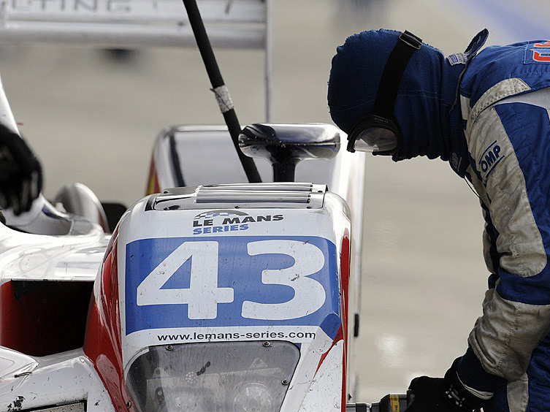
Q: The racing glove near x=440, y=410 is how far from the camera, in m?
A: about 2.57 m
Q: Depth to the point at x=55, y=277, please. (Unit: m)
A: about 2.64 m
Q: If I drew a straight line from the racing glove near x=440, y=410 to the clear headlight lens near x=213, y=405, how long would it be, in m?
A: about 0.57 m
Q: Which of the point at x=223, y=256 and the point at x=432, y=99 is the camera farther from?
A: the point at x=432, y=99
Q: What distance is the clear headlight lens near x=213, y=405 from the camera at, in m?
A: about 2.17 m
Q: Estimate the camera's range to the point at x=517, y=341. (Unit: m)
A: about 2.49 m
